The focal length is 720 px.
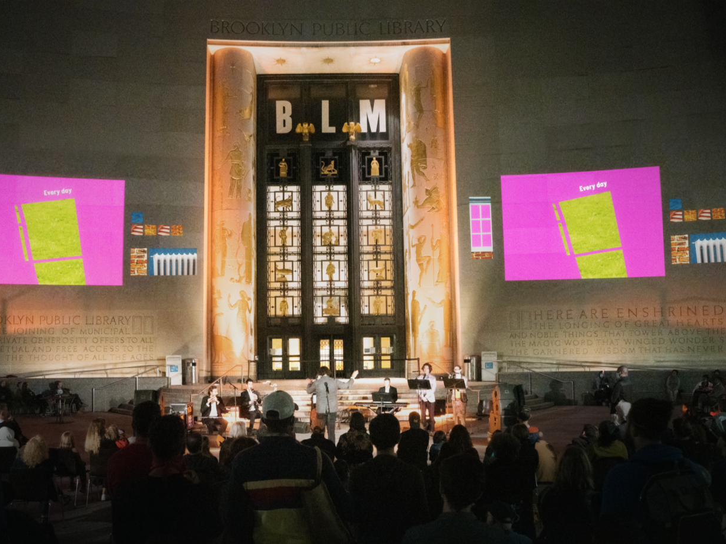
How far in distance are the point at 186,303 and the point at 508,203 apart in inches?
433

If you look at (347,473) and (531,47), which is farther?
(531,47)

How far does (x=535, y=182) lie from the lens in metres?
23.6

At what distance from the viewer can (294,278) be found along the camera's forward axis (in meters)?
25.3

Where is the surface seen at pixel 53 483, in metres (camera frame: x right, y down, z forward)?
(-3.55, 2.43, 8.09)

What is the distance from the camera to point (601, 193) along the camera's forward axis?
2316cm

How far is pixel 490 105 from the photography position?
24050 mm

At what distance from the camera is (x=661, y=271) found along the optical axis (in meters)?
22.8

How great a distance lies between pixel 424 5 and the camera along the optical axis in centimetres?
2437

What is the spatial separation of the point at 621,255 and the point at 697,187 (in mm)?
3121

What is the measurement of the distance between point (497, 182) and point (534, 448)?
17.8 m

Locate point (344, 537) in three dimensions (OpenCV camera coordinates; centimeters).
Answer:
(-10, 139, 376)

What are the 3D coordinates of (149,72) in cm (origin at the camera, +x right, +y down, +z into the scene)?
(-707, -660, 2342)

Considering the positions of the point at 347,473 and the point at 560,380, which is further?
the point at 560,380

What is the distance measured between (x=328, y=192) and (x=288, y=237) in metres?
2.14

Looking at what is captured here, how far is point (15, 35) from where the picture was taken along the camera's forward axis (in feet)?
72.8

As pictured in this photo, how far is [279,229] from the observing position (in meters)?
25.4

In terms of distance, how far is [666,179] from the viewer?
22999 millimetres

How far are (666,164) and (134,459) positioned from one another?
2222 centimetres

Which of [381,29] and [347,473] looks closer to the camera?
[347,473]

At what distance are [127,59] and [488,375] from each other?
15536mm
